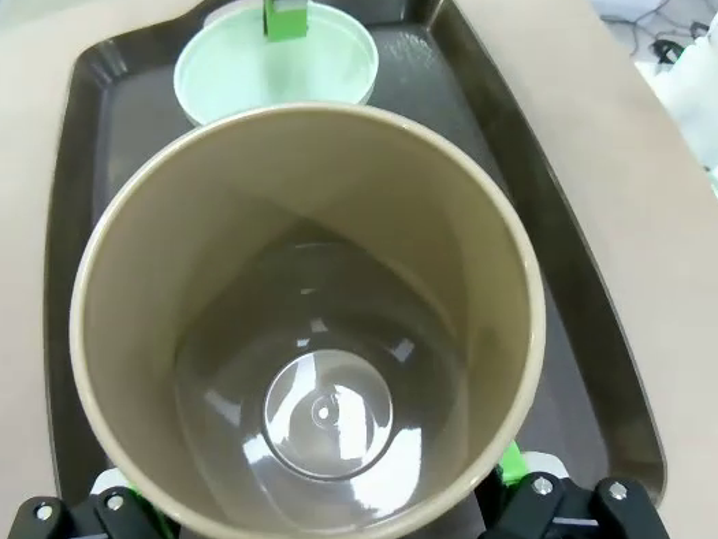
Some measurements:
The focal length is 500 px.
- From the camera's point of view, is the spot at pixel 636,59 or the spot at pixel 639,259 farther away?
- The spot at pixel 636,59
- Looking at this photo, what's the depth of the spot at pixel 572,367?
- About 245 millimeters
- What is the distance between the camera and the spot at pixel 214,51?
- About 266 millimeters
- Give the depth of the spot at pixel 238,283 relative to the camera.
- About 142 millimeters
